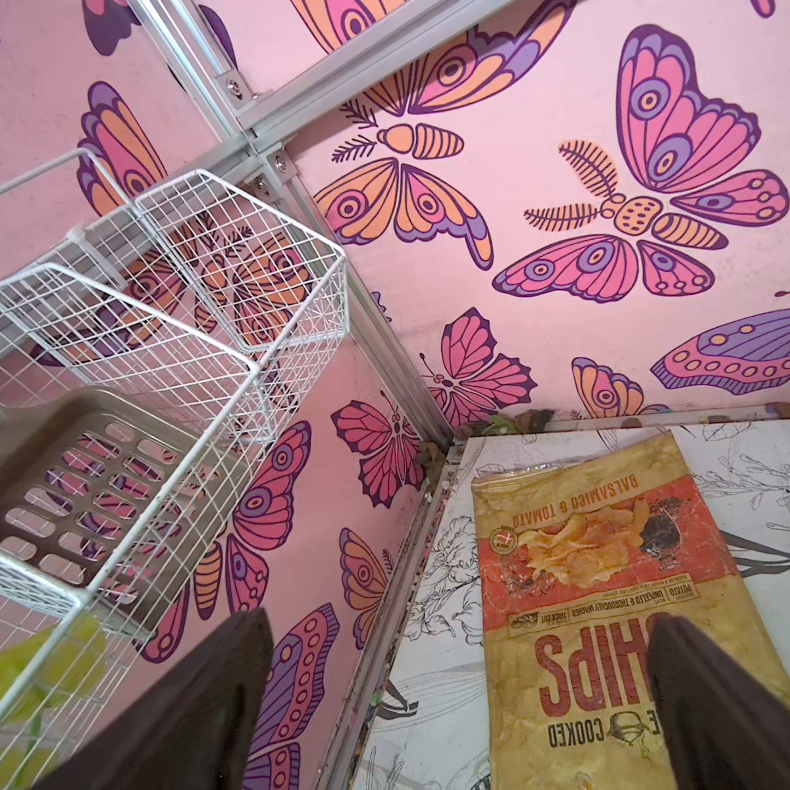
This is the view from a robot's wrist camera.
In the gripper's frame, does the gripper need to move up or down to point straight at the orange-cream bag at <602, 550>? down
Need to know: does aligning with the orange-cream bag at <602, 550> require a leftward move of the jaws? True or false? false
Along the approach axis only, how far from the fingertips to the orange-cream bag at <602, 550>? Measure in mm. 232
